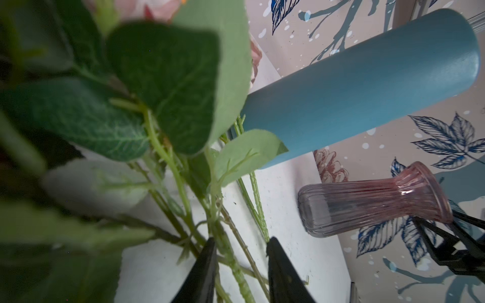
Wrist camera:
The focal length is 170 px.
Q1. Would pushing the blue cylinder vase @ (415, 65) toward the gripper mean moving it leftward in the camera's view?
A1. yes

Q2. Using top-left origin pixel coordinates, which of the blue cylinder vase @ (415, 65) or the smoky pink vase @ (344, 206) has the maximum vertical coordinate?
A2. the smoky pink vase

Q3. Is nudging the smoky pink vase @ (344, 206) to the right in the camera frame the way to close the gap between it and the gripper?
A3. no

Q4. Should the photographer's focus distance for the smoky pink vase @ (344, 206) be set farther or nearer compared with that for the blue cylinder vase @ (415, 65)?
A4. farther

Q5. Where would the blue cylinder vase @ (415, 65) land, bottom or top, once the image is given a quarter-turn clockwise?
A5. bottom

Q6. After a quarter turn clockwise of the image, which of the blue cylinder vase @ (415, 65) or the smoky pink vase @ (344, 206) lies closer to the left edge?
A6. the smoky pink vase

